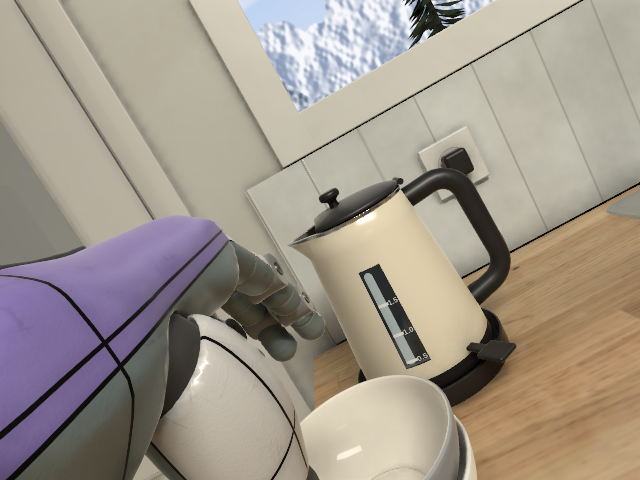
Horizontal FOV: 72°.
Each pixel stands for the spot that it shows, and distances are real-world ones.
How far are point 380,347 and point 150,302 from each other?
39.8 cm

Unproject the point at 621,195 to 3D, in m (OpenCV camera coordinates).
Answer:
(0.468, -0.069, 0.681)

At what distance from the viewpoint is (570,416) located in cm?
35.7

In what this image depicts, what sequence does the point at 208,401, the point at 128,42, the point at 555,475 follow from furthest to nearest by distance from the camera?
the point at 128,42
the point at 555,475
the point at 208,401

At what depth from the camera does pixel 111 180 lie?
67.7 cm

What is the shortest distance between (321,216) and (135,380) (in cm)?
42.5

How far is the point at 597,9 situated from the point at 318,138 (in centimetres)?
44.8

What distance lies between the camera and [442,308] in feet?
1.456

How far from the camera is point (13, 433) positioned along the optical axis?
51mm

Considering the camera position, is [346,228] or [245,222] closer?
[346,228]

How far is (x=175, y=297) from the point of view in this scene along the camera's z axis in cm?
9.1

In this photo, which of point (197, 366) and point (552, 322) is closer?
point (197, 366)

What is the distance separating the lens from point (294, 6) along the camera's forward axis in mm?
2165

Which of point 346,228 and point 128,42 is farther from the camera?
point 128,42

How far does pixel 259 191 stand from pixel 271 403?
59.8cm

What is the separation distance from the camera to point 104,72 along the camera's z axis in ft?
2.105

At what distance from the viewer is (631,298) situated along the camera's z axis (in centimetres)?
45.0

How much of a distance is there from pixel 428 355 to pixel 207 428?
388 millimetres

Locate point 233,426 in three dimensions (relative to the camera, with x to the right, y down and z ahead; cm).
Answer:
(-1.7, 3.6, 8.5)

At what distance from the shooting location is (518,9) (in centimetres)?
63.5

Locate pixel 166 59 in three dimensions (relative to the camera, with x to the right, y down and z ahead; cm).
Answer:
(-22.5, -26.4, 64.3)

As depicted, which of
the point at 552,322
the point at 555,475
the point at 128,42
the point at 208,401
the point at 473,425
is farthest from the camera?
the point at 128,42

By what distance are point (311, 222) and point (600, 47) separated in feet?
1.647
